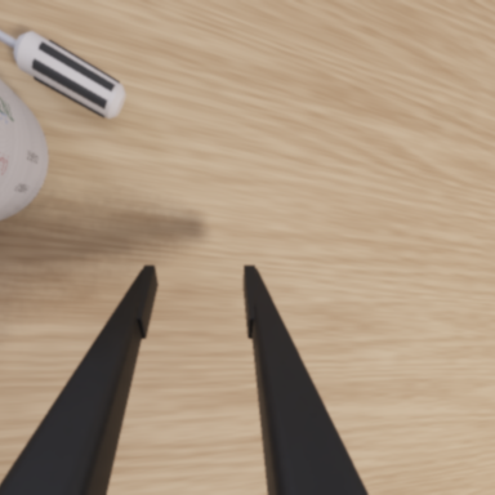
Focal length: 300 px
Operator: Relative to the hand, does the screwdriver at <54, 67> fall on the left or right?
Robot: Looks like left.
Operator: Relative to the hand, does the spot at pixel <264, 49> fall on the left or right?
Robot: Looks like right.
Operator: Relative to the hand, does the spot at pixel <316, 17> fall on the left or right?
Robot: Looks like right.
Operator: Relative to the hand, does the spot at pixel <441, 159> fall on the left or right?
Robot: Looks like right.
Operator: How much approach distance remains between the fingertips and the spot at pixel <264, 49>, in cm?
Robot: 10.8 cm.
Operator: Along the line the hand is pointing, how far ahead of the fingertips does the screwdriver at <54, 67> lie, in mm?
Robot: 48 mm more.
